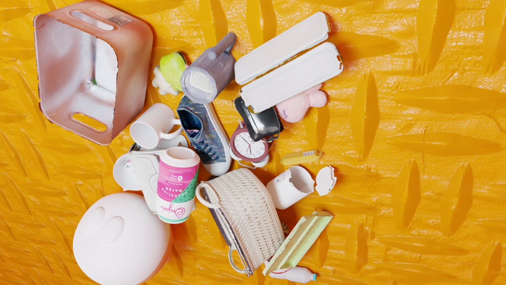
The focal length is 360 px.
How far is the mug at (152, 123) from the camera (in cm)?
86.2
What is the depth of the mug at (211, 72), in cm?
72.0
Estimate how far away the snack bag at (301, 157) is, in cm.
82.9
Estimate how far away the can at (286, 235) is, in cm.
98.7
